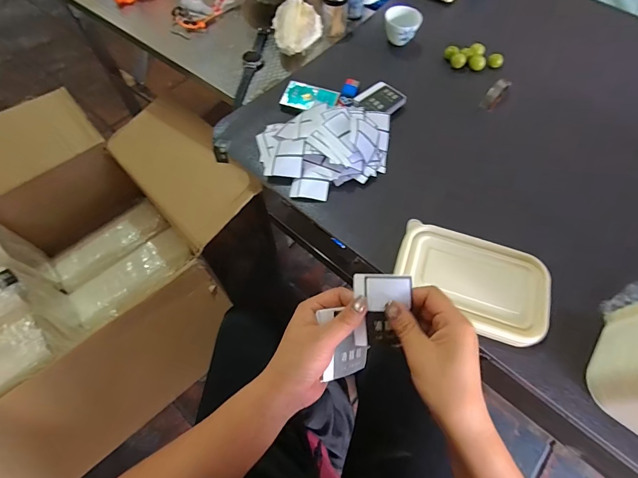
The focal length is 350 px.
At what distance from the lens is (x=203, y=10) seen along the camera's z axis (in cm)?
63.2

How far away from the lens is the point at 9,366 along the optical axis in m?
0.556

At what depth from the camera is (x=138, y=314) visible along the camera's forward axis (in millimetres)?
643

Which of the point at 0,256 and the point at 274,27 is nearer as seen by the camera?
the point at 274,27

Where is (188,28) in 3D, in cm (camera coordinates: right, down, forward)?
(-23.6, -38.1, 62.8)

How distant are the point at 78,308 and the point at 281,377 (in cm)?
76.7

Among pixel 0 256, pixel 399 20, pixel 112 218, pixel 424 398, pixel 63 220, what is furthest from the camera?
pixel 112 218

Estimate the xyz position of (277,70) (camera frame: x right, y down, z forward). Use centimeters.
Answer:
(-7.3, -29.9, 61.6)

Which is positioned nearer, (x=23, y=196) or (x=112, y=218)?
(x=23, y=196)

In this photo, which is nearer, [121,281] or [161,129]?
[161,129]

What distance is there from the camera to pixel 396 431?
45.3cm

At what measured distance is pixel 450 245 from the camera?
457mm

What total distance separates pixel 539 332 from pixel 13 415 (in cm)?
79.3

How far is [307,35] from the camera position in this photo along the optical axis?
2.002ft

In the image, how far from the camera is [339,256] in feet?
2.117

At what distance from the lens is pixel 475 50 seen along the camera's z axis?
0.596 m

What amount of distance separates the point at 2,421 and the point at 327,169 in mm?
651

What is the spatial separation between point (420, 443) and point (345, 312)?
24.7 cm

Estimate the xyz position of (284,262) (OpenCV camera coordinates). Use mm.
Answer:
(-99, 70, 1011)

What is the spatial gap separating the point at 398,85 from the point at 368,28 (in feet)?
0.380

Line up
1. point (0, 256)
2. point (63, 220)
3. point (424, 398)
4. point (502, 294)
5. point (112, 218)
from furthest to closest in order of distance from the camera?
point (112, 218), point (63, 220), point (0, 256), point (502, 294), point (424, 398)

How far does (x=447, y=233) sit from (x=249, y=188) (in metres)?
0.369

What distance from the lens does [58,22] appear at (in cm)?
140.0
